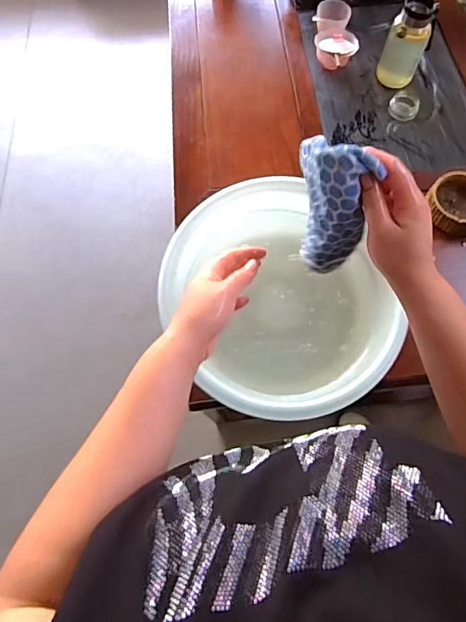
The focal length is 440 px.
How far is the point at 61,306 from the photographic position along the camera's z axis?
1.566 meters

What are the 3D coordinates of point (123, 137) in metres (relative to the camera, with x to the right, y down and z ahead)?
(-0.441, -0.711, 1.684)

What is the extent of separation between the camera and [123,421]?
0.429 m

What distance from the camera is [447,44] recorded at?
37.06 inches

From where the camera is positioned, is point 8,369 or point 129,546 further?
point 8,369

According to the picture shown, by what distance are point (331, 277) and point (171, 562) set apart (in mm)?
522

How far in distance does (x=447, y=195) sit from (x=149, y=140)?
121.5 cm

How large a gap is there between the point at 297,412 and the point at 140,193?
4.009ft

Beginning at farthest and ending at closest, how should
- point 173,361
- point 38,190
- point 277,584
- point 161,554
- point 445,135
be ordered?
point 38,190
point 445,135
point 173,361
point 161,554
point 277,584

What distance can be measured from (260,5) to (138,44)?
1159 millimetres

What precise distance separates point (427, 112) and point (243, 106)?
422mm

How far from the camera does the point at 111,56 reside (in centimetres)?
185.7

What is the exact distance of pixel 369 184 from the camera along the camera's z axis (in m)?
0.401

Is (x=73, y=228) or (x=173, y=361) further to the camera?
(x=73, y=228)

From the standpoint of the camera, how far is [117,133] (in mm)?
1698

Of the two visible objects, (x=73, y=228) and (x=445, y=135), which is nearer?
(x=445, y=135)

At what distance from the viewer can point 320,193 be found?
17.12 inches

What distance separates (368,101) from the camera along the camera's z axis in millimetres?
939

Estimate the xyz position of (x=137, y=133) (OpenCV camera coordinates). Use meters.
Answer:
(-0.391, -0.738, 1.701)

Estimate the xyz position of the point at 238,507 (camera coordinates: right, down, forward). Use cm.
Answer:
(0.5, 12.9, 34.4)

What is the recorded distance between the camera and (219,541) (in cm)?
31.8

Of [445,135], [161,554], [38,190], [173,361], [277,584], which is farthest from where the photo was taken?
[38,190]

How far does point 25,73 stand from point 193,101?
4.417 feet
